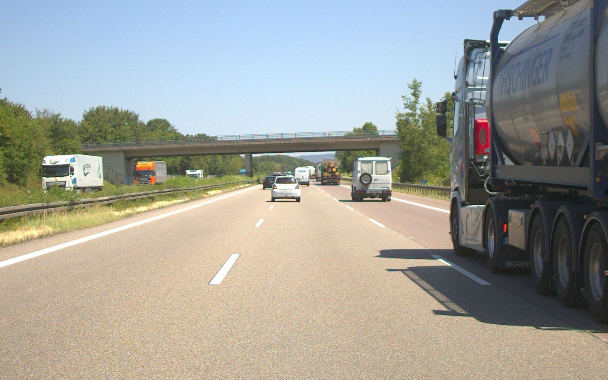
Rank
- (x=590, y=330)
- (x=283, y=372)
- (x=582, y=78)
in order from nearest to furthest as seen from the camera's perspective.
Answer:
1. (x=283, y=372)
2. (x=590, y=330)
3. (x=582, y=78)

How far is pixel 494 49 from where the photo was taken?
64.1 ft

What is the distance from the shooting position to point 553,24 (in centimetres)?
1614

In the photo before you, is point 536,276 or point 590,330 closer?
point 590,330

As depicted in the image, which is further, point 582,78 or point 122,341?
point 582,78

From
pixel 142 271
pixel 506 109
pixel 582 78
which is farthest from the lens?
pixel 506 109

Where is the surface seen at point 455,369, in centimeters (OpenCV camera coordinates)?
(121, 143, 902)

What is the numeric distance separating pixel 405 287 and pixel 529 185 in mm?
2394

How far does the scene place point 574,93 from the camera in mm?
12725

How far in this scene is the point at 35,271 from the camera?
18.2m

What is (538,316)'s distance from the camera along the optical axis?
12.5 m

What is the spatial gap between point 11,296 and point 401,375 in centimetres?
719

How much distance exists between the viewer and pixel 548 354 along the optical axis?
9.86 m

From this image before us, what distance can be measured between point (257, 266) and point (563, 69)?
7484 mm

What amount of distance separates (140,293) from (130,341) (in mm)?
4477

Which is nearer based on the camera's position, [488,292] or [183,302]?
[183,302]

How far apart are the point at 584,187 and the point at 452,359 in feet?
12.5

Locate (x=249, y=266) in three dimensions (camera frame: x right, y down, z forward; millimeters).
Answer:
(-936, 1292, 19237)

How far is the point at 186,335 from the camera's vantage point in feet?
35.7

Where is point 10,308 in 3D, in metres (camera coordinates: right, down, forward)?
(-3.43, 1.37, 13.19)

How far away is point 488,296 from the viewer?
14.5 metres

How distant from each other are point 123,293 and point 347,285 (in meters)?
3.17

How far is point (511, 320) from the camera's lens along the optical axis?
12.1m
